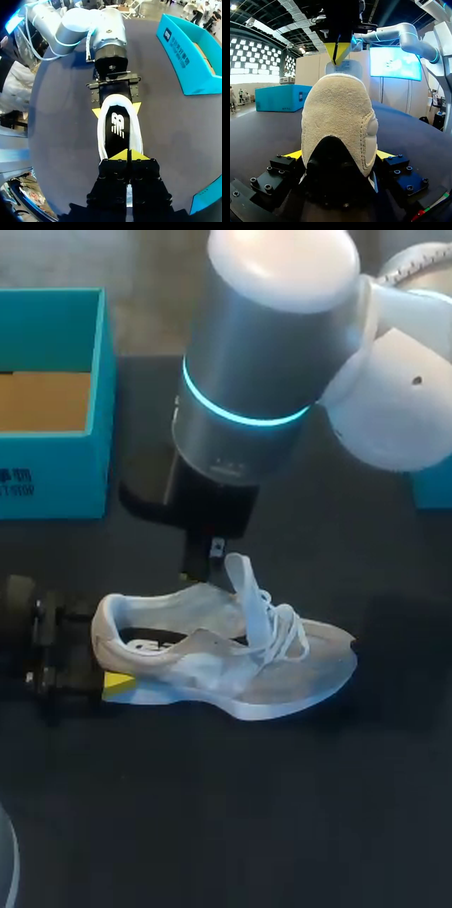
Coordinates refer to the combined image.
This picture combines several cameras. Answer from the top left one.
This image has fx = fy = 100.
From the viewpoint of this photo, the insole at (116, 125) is 22.6 centimetres away.
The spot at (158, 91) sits 27.5 centimetres from the camera.
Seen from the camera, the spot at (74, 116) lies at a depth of 28.9 centimetres.
